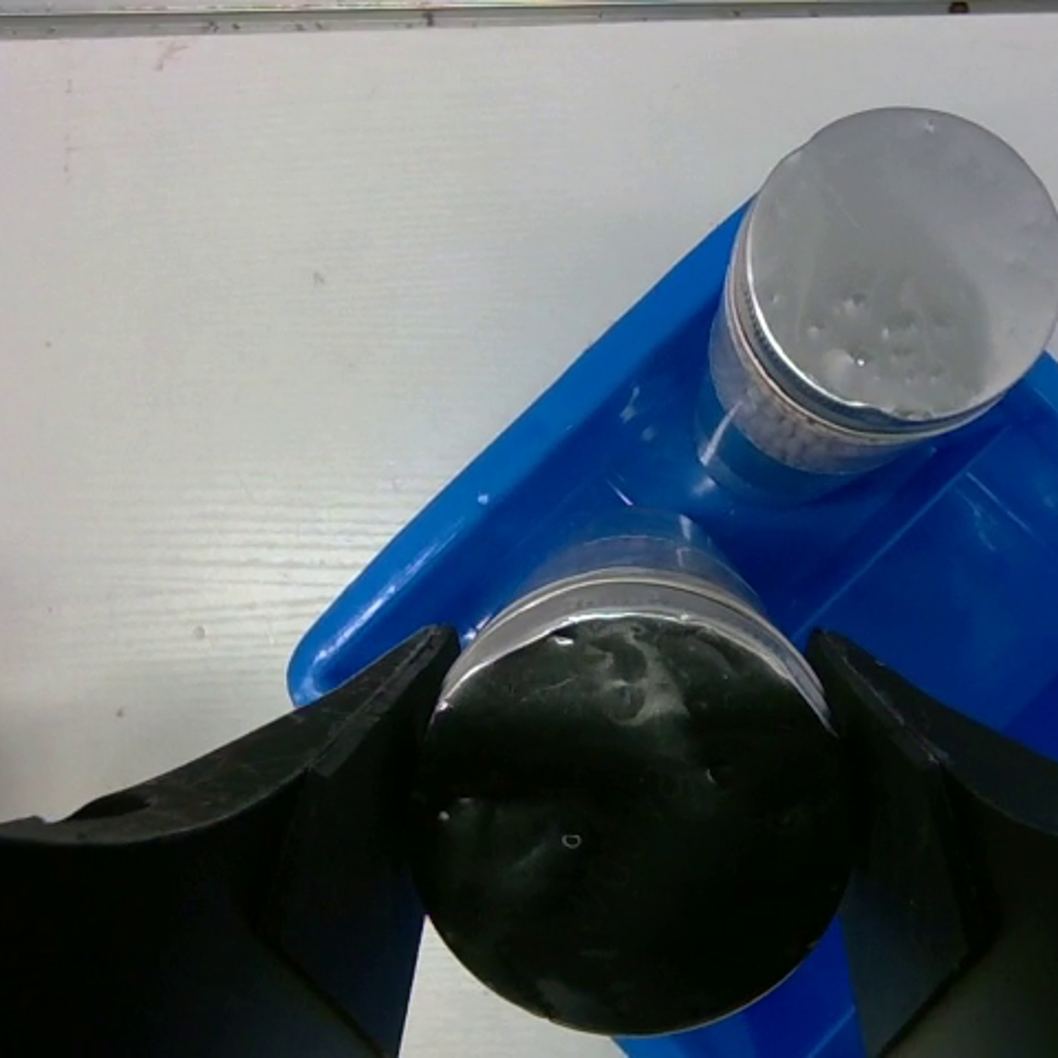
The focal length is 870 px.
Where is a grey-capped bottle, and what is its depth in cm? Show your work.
Location: (633, 827)
Endpoints: (480, 628), (777, 983)
Apparent size = √((777 - 480)² + (983 - 628)²) = 463 px
Physical size ≈ 5.7 cm
Depth = focal length · physical size / apparent size = 870 · 5.7 / 463 = 10.7 cm
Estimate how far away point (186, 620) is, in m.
0.299
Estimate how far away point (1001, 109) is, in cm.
30.9
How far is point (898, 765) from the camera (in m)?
0.092
